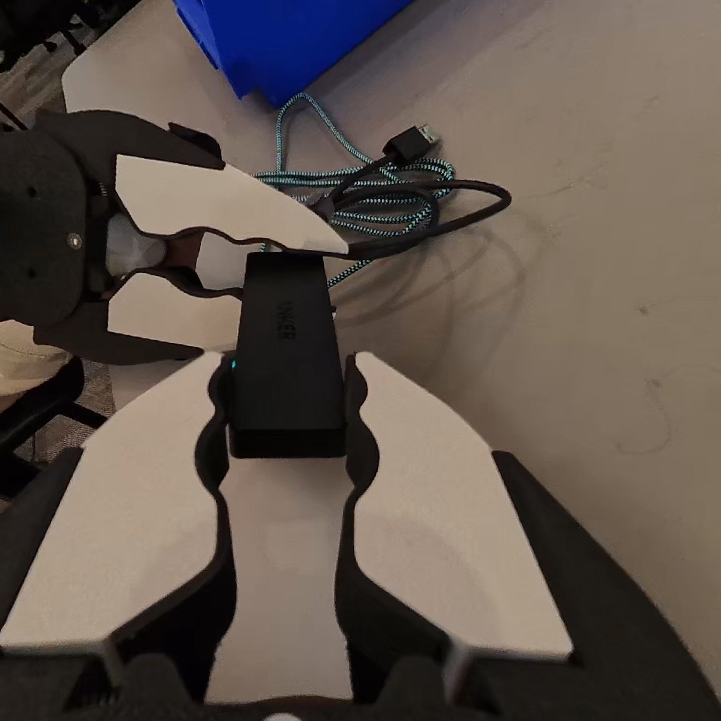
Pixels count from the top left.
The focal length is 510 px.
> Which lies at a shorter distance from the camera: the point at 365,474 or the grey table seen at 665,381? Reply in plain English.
Of the point at 365,474 and the grey table seen at 665,381, the lower depth value goes to the point at 365,474.
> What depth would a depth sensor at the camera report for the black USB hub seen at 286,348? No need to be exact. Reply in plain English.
The image puts the black USB hub seen at 286,348 at a depth of 15 centimeters.
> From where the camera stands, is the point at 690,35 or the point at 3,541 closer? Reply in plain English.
Comparing the point at 690,35 and the point at 3,541, the smaller distance from the camera belongs to the point at 3,541.
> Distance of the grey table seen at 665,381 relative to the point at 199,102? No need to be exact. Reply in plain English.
In the real scene, the point at 199,102 and the grey table seen at 665,381 are separated by 42 centimeters, point to point.
